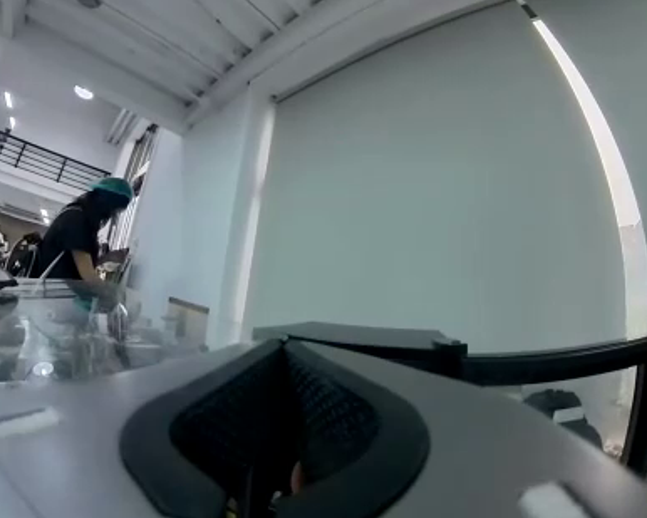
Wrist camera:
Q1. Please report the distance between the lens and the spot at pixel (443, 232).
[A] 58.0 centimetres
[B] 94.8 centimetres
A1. [B]

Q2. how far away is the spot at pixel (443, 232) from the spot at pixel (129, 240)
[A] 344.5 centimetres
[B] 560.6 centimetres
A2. [A]

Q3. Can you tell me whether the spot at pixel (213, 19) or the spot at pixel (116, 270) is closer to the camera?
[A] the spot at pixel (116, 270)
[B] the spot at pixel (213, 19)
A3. [B]

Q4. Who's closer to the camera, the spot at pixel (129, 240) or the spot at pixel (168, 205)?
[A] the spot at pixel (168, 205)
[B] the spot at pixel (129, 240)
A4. [A]

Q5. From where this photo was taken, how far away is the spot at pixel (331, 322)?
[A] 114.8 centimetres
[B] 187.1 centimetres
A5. [A]

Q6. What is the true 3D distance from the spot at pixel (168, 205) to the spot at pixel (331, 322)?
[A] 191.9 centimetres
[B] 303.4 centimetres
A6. [A]

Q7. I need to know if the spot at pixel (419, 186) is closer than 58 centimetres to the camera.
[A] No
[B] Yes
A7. [A]

